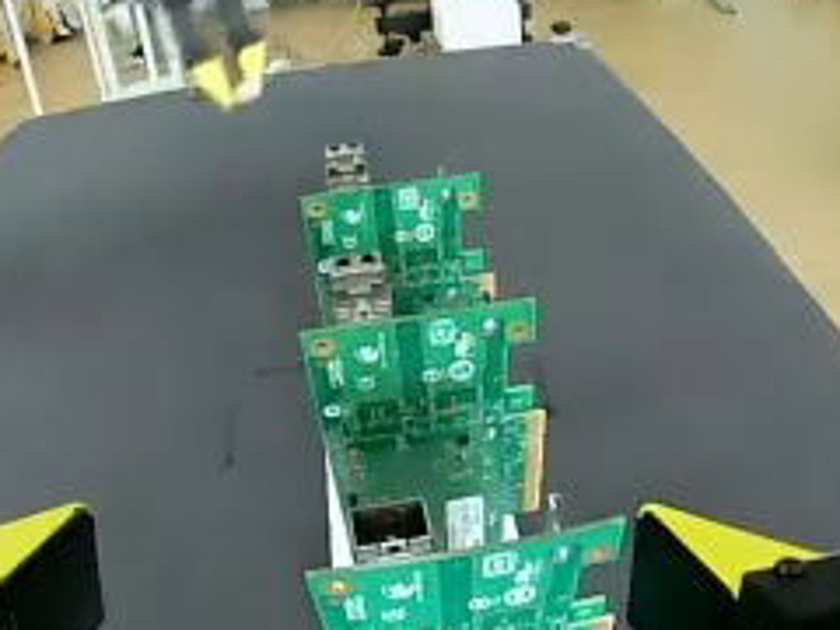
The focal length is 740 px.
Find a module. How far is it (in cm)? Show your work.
Location: (432, 442)
Edge pixels: (327, 447), (541, 416)
Span in the image = √((541 - 327)² + (447 - 416)²) = 216 px
Real span ≈ 6.7 cm
Depth = focal length × real span / span in the image = 740 × 6.7 / 216 = 23.0 cm
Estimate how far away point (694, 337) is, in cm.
38.9
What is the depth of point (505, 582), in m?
0.144
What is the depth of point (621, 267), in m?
0.451
